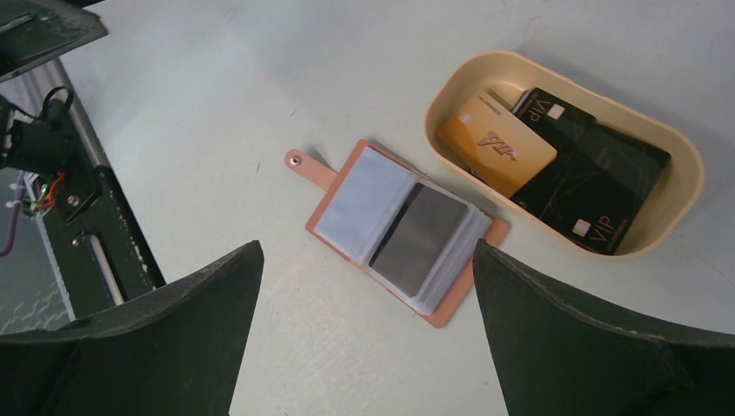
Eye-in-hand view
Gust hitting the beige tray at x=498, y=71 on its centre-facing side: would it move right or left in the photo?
right
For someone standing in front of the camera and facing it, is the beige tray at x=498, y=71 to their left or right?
left
